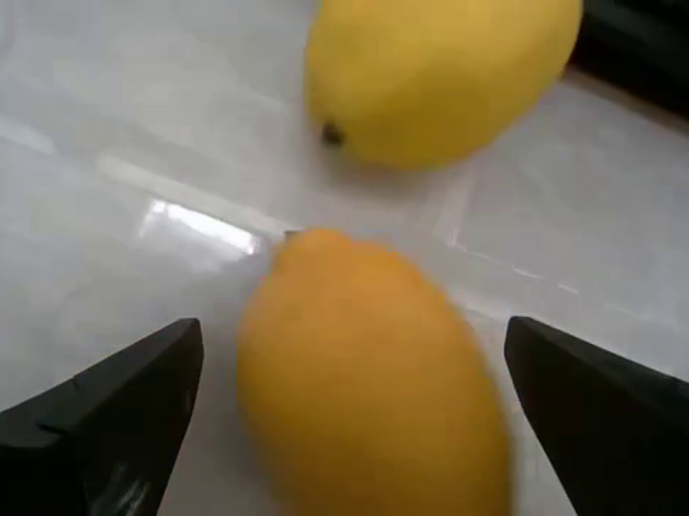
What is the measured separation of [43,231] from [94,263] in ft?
0.057

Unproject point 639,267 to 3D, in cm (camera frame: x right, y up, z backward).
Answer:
(9.6, -0.3, -15.9)

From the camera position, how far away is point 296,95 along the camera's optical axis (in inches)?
5.74

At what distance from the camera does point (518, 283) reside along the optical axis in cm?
15.1

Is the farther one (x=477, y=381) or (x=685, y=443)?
(x=477, y=381)

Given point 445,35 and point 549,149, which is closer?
point 445,35

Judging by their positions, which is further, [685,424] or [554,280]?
[554,280]

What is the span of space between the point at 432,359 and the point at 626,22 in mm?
120

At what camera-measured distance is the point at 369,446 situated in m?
0.090

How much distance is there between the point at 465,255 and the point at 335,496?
8.5 cm

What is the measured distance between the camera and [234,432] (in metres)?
0.132

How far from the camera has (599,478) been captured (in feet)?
0.262

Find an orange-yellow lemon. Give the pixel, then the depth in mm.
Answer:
[371, 379], 93 mm

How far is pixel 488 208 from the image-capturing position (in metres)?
0.152

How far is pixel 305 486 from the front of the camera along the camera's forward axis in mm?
95

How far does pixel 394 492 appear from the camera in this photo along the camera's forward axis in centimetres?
8.8

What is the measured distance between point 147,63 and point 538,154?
0.422ft

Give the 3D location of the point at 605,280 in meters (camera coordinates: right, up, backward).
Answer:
(0.084, -0.007, -0.157)
